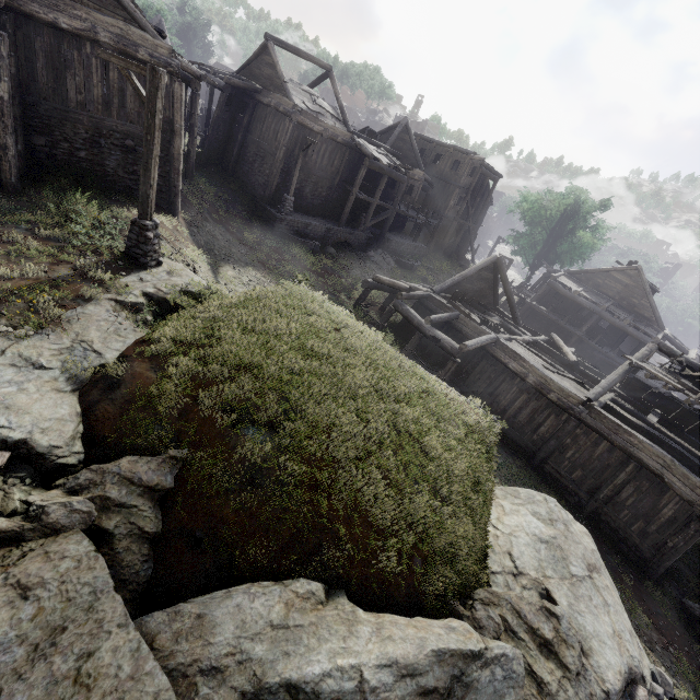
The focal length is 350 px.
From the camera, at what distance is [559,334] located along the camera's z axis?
31.4 m

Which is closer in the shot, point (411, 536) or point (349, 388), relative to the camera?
point (411, 536)

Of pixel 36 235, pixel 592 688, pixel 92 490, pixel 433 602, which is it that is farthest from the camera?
pixel 36 235

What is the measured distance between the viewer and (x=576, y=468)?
14.4 meters

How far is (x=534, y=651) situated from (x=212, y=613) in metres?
5.74

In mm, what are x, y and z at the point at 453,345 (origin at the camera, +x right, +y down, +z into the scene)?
(4700, -224, 15914)

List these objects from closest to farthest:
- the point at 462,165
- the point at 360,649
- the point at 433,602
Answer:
1. the point at 360,649
2. the point at 433,602
3. the point at 462,165

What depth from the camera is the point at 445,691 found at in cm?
468

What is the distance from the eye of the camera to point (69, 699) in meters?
3.41

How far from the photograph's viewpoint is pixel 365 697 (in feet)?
14.0

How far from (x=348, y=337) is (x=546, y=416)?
10.7 m

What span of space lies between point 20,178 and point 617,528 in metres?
24.2

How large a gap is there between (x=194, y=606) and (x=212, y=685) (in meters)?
0.87

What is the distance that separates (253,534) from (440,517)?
350cm

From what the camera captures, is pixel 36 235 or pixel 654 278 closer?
pixel 36 235

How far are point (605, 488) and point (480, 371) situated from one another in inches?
261

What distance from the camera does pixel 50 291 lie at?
7.49 metres

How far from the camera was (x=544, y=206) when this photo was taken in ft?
128

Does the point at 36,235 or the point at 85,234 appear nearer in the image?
the point at 36,235

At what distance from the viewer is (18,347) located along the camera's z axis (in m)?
6.20

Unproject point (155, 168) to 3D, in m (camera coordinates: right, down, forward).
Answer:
(-5.10, -4.76, 9.20)

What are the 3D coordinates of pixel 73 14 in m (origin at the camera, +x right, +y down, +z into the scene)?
(-8.58, -10.42, 10.88)

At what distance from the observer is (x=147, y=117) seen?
8.49 meters
